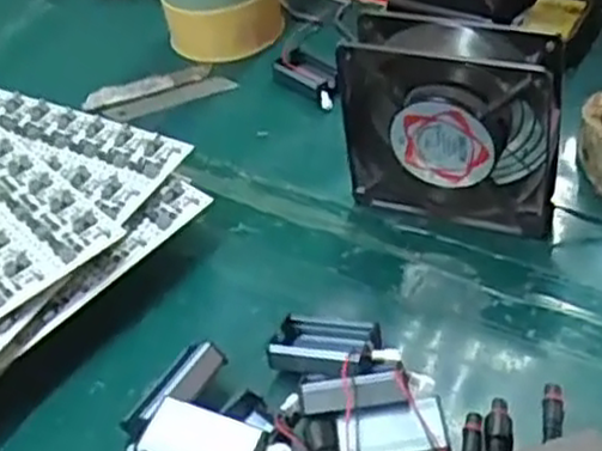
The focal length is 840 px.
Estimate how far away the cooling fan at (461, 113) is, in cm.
49.6
